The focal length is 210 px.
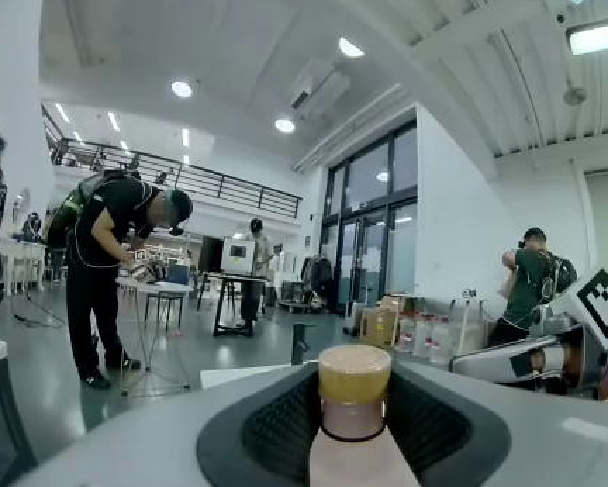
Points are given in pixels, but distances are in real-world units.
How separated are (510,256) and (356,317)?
2.166m

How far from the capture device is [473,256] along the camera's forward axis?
6.923 feet

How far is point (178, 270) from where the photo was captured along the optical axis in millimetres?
2712

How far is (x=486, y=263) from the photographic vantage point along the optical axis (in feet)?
6.400

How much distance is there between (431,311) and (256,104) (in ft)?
20.710

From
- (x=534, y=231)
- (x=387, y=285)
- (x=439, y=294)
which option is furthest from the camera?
(x=387, y=285)

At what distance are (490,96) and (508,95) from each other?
17.2 cm

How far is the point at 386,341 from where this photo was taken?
8.022 ft

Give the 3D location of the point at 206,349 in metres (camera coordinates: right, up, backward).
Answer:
(-0.985, -0.999, -1.891)

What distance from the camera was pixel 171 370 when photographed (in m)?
1.350

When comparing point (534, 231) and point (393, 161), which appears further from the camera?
point (393, 161)

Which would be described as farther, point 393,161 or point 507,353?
point 393,161

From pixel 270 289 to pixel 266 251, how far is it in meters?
2.624

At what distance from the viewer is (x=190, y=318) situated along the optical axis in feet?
9.669

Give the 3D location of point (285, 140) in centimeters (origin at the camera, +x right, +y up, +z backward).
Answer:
(-65.8, 320.1, -641.9)

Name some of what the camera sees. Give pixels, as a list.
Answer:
- tan cap (356, 372)
- bottle (356, 480)

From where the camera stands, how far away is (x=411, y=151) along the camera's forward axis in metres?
3.807

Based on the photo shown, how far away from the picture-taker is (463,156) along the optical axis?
2418mm
